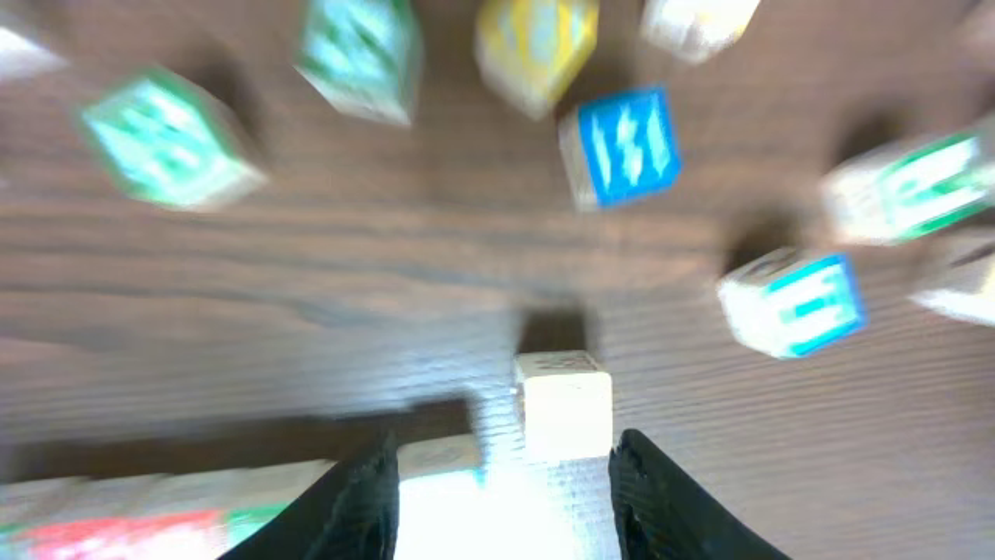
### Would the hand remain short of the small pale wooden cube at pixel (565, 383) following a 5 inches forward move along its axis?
nope

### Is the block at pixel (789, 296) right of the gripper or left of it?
right

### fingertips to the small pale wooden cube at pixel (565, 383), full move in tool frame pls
right 0.9 inches, then down 1.5 inches, then forward 2.9 inches

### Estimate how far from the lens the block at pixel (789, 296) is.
7.2 inches

